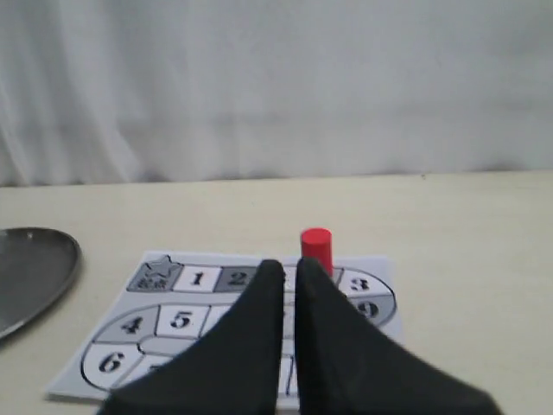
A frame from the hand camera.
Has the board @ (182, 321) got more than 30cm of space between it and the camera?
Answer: Yes
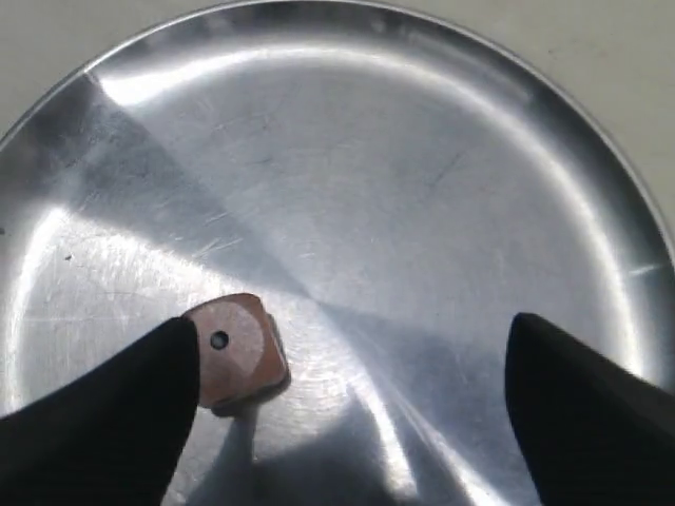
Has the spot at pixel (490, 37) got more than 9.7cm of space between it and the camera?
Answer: Yes
